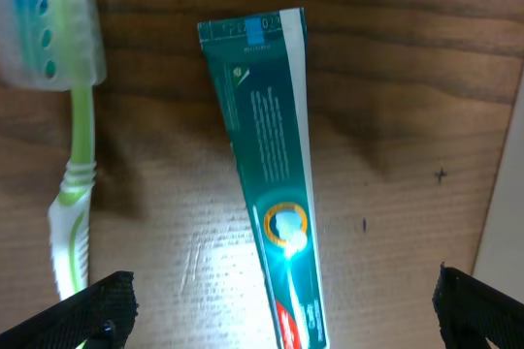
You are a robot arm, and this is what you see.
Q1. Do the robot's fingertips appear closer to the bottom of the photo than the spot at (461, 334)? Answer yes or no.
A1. No.

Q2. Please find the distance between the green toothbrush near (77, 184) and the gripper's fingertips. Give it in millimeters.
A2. Distance from the claw tips to the green toothbrush near (77, 184) is estimated at 70 millimeters.

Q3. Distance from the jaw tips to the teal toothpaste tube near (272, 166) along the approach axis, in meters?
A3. The remaining forward travel before the fingers are even with the teal toothpaste tube near (272, 166) is 0.019 meters.

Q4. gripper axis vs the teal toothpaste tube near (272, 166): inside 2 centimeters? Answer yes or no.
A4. No.

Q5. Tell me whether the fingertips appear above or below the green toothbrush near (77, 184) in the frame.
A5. The fingertips appear below the green toothbrush near (77, 184) in the frame.

